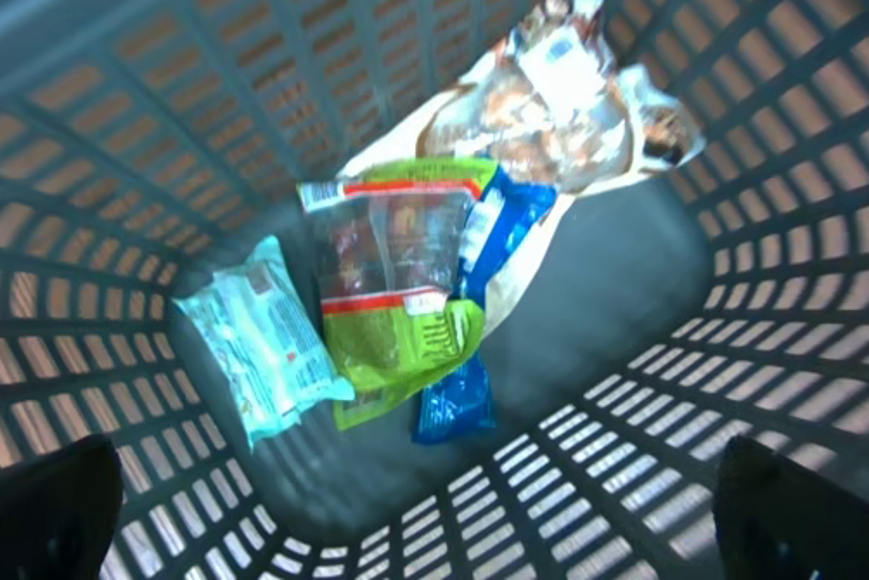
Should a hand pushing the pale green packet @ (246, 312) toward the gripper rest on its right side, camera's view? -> no
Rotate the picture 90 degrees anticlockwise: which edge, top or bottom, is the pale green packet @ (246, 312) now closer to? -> bottom
